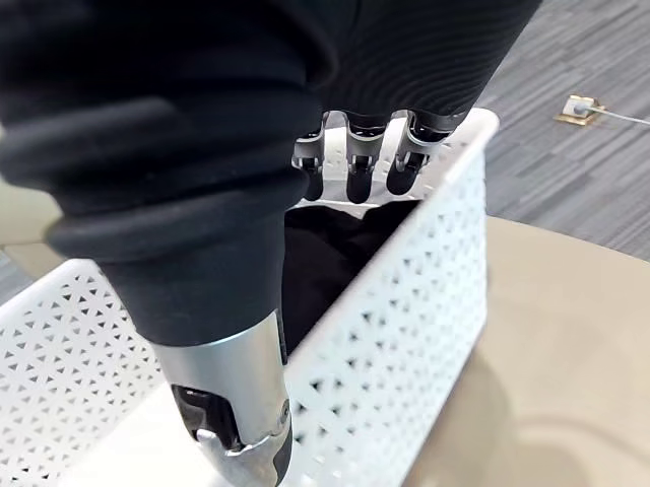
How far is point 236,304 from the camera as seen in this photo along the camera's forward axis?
2.43 inches

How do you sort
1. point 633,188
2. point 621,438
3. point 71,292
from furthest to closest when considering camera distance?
point 633,188, point 71,292, point 621,438

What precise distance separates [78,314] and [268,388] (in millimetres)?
212

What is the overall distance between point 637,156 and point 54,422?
1348 mm

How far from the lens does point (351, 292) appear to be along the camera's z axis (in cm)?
11.0

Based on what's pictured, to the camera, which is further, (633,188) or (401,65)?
(633,188)

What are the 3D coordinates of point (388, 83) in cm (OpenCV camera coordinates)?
(1.8, -4.4, 7.8)

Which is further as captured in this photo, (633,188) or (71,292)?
(633,188)

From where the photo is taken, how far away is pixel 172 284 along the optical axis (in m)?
0.056

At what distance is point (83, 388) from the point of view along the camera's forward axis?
0.732 feet

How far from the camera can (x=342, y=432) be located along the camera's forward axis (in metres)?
0.122

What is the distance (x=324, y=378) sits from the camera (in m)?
0.111

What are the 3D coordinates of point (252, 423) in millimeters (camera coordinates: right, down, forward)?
(-16, 41, 75)

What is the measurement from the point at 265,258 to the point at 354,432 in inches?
4.03

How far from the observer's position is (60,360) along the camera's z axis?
211mm

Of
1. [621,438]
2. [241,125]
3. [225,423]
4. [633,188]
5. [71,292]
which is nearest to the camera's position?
[241,125]

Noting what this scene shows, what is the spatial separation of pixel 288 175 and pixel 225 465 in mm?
74

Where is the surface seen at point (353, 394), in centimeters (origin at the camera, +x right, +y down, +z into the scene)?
(1.5, 5.6, 12.4)

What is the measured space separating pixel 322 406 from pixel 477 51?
117mm

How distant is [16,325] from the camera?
0.634 ft

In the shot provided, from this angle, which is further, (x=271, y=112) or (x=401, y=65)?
(x=401, y=65)

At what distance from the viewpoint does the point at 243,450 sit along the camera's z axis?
0.076m

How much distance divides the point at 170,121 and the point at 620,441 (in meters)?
0.253
